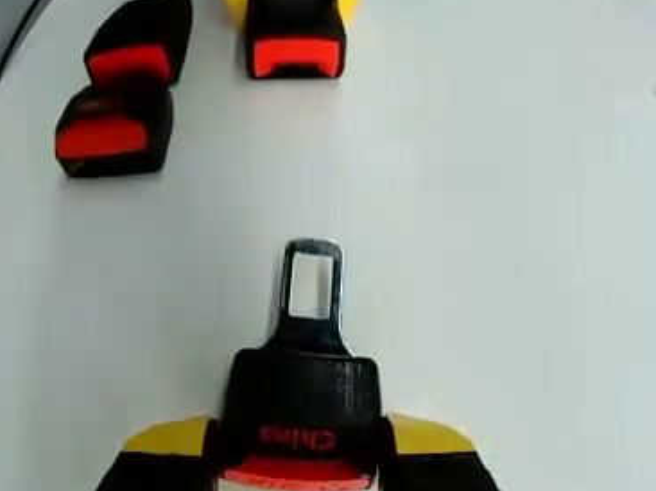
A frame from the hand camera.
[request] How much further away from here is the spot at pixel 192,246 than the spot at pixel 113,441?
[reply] approximately 35 mm
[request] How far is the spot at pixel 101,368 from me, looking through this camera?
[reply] approximately 121 mm
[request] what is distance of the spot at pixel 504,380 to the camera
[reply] approximately 141 mm
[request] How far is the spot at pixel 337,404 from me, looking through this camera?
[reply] approximately 109 mm
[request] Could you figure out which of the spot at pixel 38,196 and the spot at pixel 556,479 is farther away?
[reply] the spot at pixel 38,196
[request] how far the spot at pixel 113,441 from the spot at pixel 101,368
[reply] approximately 29 mm
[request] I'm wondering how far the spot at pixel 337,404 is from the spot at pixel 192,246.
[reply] approximately 84 mm
